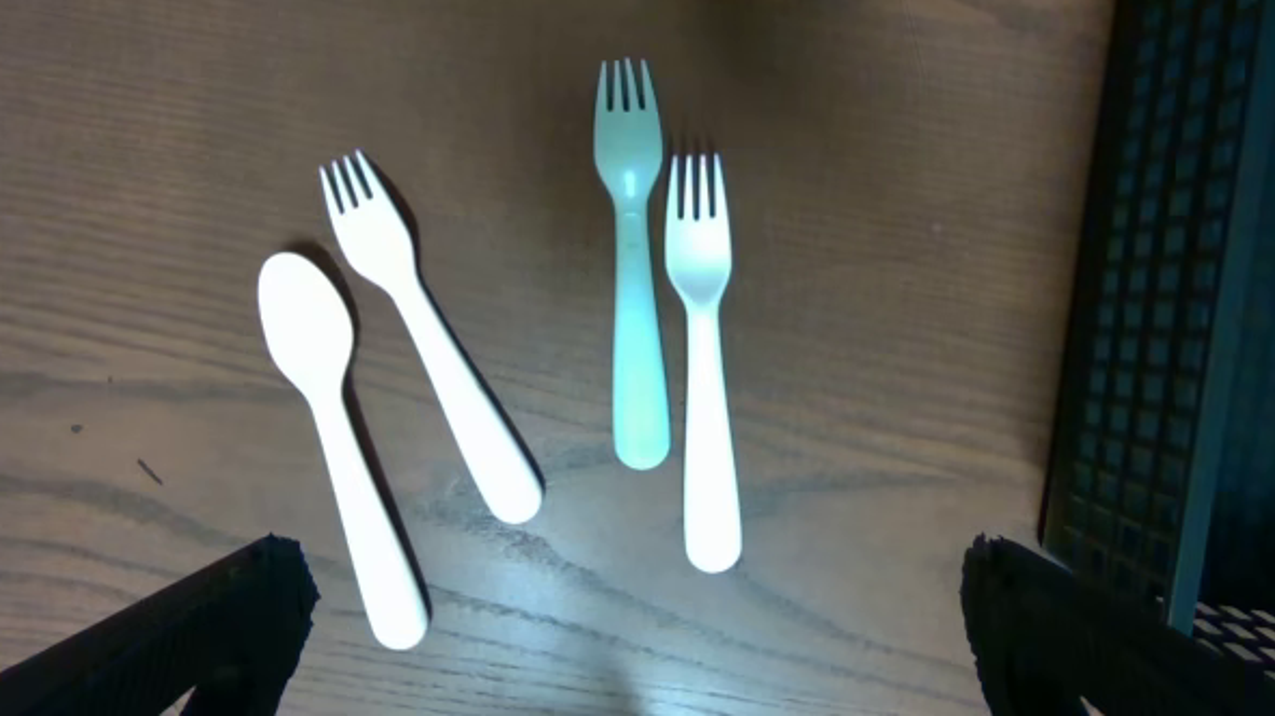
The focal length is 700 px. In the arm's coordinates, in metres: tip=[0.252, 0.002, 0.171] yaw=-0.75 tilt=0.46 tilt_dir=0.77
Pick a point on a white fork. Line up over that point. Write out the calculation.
White fork: pixel (697, 210)
Spot straight below the gripper: (616, 415)
Offset right in the picture ≈ 0.031 m
Offset up in the picture ≈ 0.080 m
Picture right, in the arm's axes = (cos(yaw), sin(yaw)) = (cos(-0.75), sin(-0.75)) = (0.732, -0.682)
Picture up, in the arm's axes = (-sin(yaw), cos(yaw)) = (0.682, 0.732)
Move = offset right · picture right + offset up · picture up = 0.031 · (0.732, -0.682) + 0.080 · (0.682, 0.732) = (0.077, 0.037) m
Goal = tip + move = (0.252, 0.002) + (0.077, 0.037) = (0.329, 0.039) m
Distance to move = √(0.077² + 0.037²) = 0.085 m
Lined up to begin with (within 0.02 m)? 0.085 ≥ 0.02, so no
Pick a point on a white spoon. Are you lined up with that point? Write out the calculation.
White spoon: pixel (309, 331)
Spot straight below the gripper: (616, 415)
Offset right in the picture ≈ -0.118 m
Offset up in the picture ≈ 0.032 m
Picture right, in the arm's axes = (cos(yaw), sin(yaw)) = (cos(-0.75), sin(-0.75)) = (0.732, -0.682)
Picture up, in the arm's axes = (-sin(yaw), cos(yaw)) = (0.682, 0.732)
Move = offset right · picture right + offset up · picture up = -0.118 · (0.732, -0.682) + 0.032 · (0.682, 0.732) = (-0.065, 0.104) m
Goal = tip + move = (0.252, 0.002) + (-0.065, 0.104) = (0.187, 0.106) m
Distance to move = √((-0.065)² + 0.104²) = 0.123 m
Lined up (within 0.02 m)? 0.123 ≥ 0.02, so no
